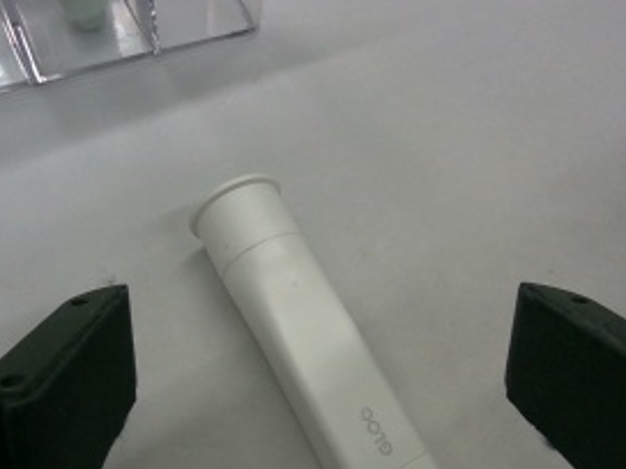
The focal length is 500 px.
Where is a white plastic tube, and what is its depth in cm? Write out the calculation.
Position in the image: (314, 346)
Edge pixels: (279, 381), (362, 336)
Apparent span = sqrt((362 - 279)^2 + (381 - 336)^2) = 94 px
Physical span ≈ 2.1 cm
Depth = focal length * physical span / apparent span = 500 * 2.1 / 94 = 11.2 cm
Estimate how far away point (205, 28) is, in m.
0.177
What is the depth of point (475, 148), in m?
0.176
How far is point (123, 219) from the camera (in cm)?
14.5
